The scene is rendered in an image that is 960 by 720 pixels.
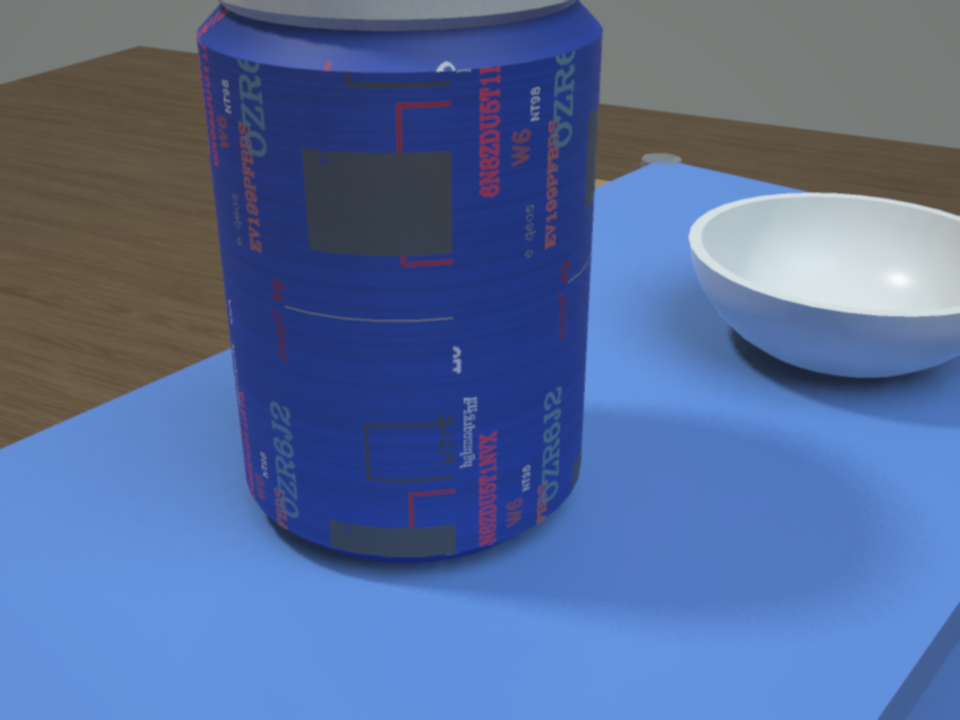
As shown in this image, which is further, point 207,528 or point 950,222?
point 950,222

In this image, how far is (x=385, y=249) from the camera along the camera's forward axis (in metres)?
0.177

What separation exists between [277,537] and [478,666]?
5.3cm

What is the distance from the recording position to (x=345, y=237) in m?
0.177

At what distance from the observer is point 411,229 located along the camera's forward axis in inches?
6.91

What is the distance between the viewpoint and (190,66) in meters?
5.739

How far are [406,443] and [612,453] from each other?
0.068 meters

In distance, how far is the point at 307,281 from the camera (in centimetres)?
18.3

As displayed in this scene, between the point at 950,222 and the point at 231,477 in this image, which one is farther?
the point at 950,222

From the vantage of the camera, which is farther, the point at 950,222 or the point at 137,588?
the point at 950,222

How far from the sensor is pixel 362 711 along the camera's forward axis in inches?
7.05

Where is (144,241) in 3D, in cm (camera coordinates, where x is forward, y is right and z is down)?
(359.6, -106.6, -37.7)

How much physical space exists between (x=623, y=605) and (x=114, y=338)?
2949 mm

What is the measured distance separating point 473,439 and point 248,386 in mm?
43

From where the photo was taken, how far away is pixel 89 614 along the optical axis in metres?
0.200

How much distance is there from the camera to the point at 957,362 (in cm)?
28.5

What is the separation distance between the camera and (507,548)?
0.217 meters

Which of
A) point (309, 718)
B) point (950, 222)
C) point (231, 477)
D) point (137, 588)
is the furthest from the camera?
point (950, 222)

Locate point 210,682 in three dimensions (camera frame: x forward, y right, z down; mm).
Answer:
(185, -44, 53)

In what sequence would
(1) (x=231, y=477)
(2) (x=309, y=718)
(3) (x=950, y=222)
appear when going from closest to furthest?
(2) (x=309, y=718)
(1) (x=231, y=477)
(3) (x=950, y=222)

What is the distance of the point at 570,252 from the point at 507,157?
26mm

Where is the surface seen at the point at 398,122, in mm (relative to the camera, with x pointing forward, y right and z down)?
(168, -12, -35)

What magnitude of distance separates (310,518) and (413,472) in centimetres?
2.4
